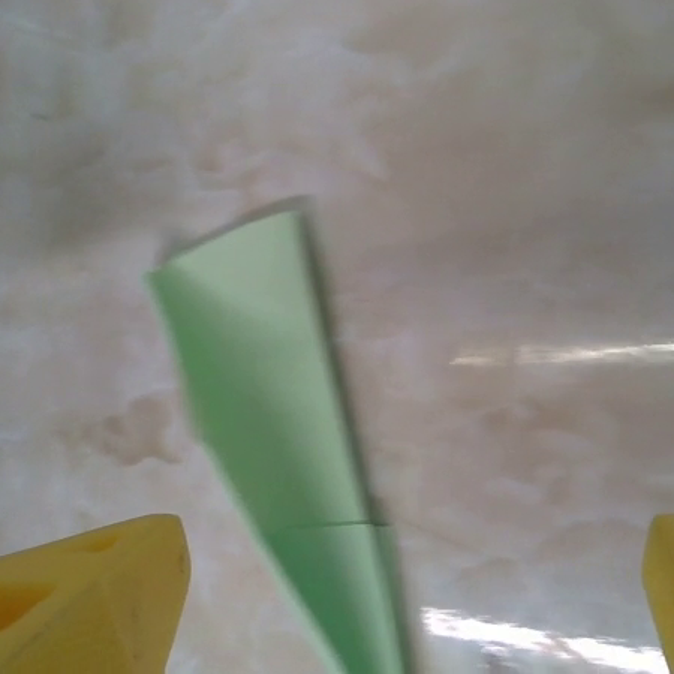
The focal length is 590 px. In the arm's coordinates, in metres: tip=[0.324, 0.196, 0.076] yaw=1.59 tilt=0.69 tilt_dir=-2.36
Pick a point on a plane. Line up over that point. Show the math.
Plane: pixel (282, 433)
Spot straight below the gripper: (546, 463)
Offset right in the image ≈ -0.090 m
Offset up in the image ≈ 0.001 m
Image right, in the arm's axes = (cos(yaw), sin(yaw)) = (cos(1.59), sin(1.59)) = (-0.019, 1.000)
Image up, in the arm's axes = (-sin(yaw), cos(yaw)) = (-1.000, -0.019)
Move = offset right × image right + offset up × image up = -0.090 × (-0.019, 1.000) + 0.001 × (-1.000, -0.019) = (0.001, -0.090) m
Target = tip + move = (0.324, 0.196) + (0.001, -0.090) = (0.325, 0.106) m
Distance to move = √(0.001² + (-0.090)²) = 0.090 m
Lined up before the move (within 0.02 m)? 0.090 ≥ 0.02, so no
